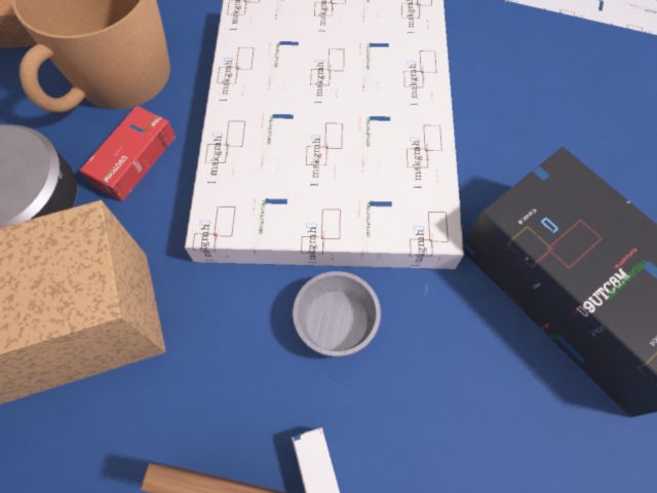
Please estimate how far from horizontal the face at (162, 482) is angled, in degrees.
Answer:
0
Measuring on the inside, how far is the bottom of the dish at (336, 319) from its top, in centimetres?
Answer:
1.7
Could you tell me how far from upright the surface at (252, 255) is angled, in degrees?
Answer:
0
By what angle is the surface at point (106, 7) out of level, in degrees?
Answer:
83
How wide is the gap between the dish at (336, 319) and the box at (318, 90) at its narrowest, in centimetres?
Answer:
1.2
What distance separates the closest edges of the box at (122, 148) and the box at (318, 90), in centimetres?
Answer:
2.7
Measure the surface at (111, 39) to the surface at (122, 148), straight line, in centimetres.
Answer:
6.9
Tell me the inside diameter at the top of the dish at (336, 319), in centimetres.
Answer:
4.6
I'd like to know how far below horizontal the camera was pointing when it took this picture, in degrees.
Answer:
66
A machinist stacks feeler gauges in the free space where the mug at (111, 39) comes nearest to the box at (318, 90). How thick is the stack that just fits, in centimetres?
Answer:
3.7
